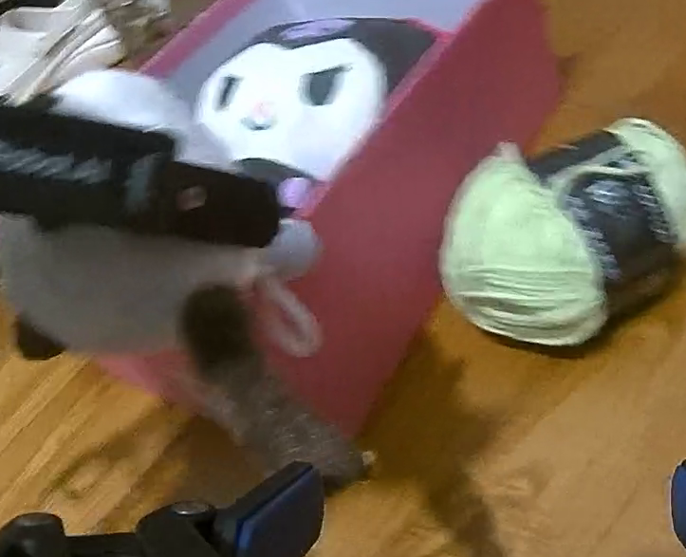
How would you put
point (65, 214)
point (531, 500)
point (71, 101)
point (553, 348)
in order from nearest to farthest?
1. point (65, 214)
2. point (71, 101)
3. point (531, 500)
4. point (553, 348)

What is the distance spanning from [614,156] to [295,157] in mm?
141

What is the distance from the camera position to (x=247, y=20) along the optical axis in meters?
0.468

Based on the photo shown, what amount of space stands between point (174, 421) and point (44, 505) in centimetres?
9.6

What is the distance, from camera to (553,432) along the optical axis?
28.0 centimetres

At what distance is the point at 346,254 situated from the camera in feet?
0.928

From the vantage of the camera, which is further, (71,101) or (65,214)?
(71,101)

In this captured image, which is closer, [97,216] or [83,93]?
[97,216]

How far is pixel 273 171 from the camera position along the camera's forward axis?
321 millimetres

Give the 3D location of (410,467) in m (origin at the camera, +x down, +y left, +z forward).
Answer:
(0.081, -0.028, 0.295)

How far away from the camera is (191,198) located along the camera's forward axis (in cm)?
15.6

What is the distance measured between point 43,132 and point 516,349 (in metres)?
0.247

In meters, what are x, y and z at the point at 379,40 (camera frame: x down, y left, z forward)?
(-0.118, -0.015, 0.338)

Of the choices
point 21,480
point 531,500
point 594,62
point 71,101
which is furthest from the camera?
point 594,62

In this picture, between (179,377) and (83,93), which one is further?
(179,377)

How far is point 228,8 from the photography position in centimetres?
45.1

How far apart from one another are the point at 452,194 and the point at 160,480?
204 mm

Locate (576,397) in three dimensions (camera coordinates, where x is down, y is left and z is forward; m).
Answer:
(0.051, -0.099, 0.287)

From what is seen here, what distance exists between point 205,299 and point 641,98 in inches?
13.21

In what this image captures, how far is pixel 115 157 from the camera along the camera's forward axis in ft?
0.406

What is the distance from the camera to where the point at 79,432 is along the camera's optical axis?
388mm

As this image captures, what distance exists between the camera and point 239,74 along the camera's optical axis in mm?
353

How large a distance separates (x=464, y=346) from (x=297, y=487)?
0.707 ft
